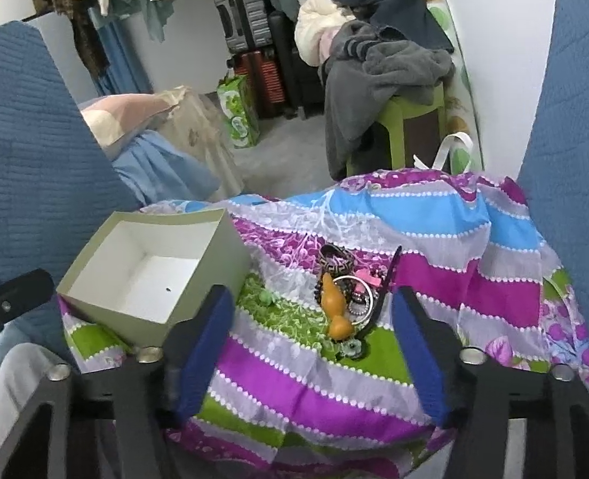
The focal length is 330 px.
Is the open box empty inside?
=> Yes, it looks empty.
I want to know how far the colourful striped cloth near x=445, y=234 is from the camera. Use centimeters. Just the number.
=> 43.6
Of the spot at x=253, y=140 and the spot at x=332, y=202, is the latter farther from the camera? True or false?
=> false
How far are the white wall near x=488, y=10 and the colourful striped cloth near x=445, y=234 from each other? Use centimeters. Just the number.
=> 55.8
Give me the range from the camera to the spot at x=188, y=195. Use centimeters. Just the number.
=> 79.8
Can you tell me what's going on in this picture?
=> A robot gripper is held over a bed-like surface with a colourful striped cloth, where an empty open box sits beside a small pile of odds and ends, with clothes and suitcases in the background.
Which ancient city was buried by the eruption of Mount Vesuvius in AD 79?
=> Pompeii was buried by the eruption, along with nearby towns such as Herculaneum.
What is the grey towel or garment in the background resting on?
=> The grey fabric is draped over a green plastic chair or stool.
